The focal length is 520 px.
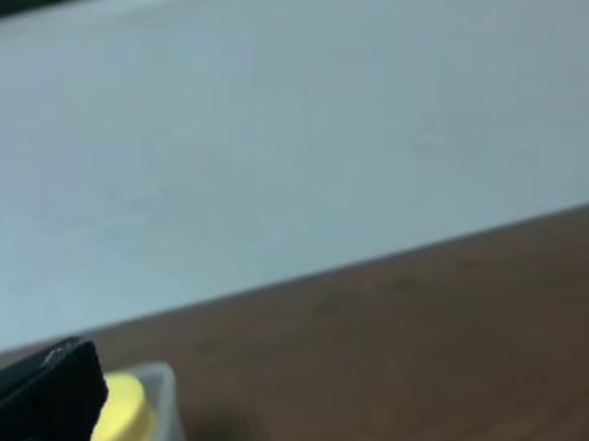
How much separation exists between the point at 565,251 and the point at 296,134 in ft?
1.07

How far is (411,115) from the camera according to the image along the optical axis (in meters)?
0.58

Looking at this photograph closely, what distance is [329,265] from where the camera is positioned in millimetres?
646

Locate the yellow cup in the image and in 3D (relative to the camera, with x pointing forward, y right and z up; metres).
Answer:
[124, 416], at (0.310, -0.097, -0.113)

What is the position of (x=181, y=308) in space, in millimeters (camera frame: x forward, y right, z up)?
(662, -138, -109)

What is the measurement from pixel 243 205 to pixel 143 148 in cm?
12.8

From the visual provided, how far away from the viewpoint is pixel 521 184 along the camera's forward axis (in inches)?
24.20

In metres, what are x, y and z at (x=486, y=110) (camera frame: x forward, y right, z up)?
(0.582, 0.226, 0.130)

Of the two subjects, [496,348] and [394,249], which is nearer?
[496,348]

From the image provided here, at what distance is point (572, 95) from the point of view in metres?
0.58

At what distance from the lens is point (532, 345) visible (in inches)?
16.44

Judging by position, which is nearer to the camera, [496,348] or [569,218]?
[496,348]

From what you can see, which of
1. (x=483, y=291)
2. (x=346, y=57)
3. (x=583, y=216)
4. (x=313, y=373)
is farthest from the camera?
(x=583, y=216)

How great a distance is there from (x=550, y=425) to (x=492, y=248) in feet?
0.91

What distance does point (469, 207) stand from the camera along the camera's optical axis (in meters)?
0.62

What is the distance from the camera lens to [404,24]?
55.0cm

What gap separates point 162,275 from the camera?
0.64 metres

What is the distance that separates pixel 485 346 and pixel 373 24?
35.1cm
